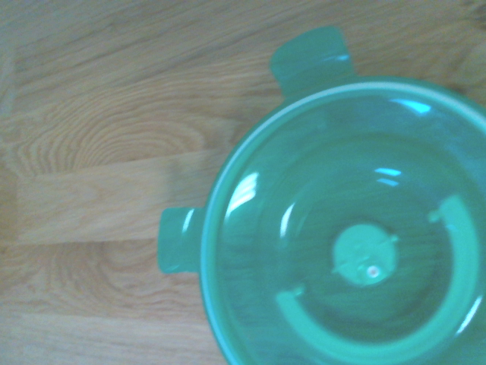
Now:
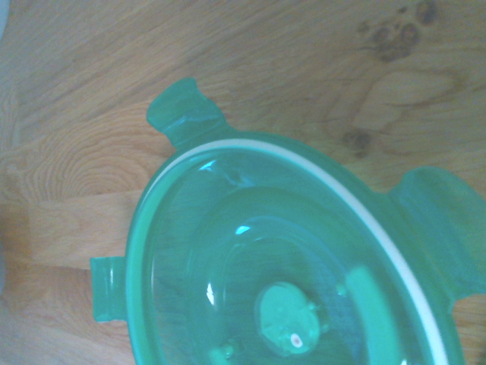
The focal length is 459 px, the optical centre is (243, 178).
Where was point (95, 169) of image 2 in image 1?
[129, 135]
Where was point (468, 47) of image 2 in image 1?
out of view
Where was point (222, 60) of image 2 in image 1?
[309, 27]
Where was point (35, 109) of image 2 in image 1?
[42, 77]
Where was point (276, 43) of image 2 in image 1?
[374, 13]
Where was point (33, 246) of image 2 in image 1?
[20, 224]
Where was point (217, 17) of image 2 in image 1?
out of view
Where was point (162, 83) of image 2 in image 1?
[231, 48]
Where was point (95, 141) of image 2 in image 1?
[132, 107]
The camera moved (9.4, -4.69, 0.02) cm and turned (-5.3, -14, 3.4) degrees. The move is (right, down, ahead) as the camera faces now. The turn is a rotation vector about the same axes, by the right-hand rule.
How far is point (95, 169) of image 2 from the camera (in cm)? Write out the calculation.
Same point in image 1: (129, 135)
Lens distortion: small
Without the rotation = (129, 135) rotated by (5.3, 14, -3.4) degrees = (239, 97)
Parallax in x = 239 - 95 = 144 px
Pixels from centre = 239 - 243 = -4 px
Depth = (focal length · move right - pixels from centre · move ahead) / parallax = (459 · 9.4 - (-4) · 0.02) / 144 = (4314.6 - (-0.08)) / 144 = 4314.68 / 144 = 30.0 cm
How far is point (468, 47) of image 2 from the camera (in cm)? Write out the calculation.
Same point in image 1: out of view, so can't triangulate
Depth ≈ 14.2 cm
